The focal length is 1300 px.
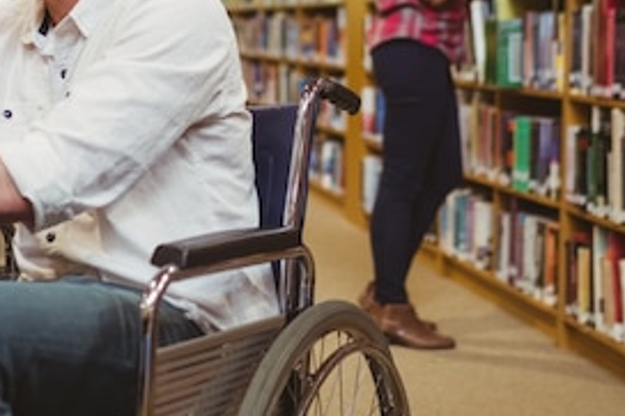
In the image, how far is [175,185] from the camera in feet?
5.29

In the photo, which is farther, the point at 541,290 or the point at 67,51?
the point at 541,290

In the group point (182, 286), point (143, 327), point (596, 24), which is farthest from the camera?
point (596, 24)

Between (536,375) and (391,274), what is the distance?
0.48 metres

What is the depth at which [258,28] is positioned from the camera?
845 cm

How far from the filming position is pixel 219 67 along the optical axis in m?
1.59

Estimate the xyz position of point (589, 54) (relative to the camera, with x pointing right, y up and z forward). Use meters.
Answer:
(0.77, 0.43, 3.68)

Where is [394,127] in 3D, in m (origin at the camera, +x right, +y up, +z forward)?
(0.23, 0.23, 3.70)

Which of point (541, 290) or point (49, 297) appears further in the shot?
point (541, 290)

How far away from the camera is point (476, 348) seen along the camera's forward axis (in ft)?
12.5

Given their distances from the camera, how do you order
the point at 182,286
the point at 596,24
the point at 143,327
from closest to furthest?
the point at 143,327
the point at 182,286
the point at 596,24

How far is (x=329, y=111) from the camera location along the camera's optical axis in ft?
23.3

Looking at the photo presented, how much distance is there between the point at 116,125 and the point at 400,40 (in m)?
2.28

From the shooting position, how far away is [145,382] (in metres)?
1.29

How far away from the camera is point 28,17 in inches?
69.0

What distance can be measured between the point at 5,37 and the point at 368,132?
4.30 metres

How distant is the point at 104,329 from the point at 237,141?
367mm

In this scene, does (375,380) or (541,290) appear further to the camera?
(541,290)

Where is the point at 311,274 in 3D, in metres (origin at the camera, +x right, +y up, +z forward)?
(0.00, -0.09, 1.68)

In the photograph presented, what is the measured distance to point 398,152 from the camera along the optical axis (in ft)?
12.1

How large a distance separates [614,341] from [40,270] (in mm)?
2166

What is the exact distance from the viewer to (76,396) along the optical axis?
1.38m

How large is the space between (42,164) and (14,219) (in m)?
0.08
